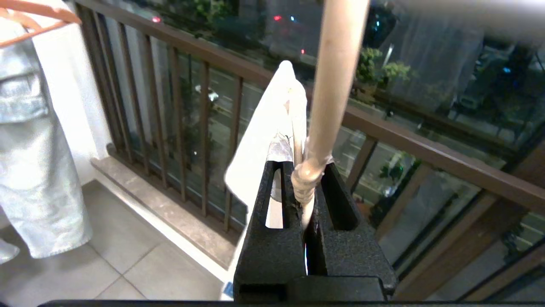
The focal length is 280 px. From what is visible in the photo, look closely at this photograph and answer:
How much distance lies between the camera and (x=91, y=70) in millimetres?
1197

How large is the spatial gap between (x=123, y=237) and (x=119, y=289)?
261 mm

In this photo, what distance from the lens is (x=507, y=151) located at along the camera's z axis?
0.492m

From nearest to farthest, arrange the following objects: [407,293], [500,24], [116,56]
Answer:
1. [500,24]
2. [407,293]
3. [116,56]

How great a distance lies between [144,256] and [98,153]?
590 mm

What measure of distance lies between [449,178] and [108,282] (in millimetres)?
1408

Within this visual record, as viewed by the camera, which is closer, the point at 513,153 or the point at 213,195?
the point at 513,153

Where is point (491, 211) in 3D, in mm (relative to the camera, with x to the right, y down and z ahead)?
(417, 106, 521)

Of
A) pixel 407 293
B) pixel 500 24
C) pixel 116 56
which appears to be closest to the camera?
pixel 500 24

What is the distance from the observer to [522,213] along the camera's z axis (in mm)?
495

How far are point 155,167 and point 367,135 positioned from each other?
1.051 metres

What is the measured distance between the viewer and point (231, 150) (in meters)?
0.909

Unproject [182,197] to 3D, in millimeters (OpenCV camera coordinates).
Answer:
(-411, 187, 1242)

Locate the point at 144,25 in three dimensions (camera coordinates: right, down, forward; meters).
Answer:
(-0.376, -0.379, 0.796)

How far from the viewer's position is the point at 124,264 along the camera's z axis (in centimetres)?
130.9

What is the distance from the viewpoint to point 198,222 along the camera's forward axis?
1221mm

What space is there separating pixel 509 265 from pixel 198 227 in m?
1.038

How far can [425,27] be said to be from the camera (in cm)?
47.0

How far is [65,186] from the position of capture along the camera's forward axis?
82.3 cm

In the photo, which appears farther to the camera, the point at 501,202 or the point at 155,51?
the point at 155,51

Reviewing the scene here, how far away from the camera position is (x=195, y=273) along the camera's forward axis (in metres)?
1.294

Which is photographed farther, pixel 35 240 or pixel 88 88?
pixel 88 88

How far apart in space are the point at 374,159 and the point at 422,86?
184 mm
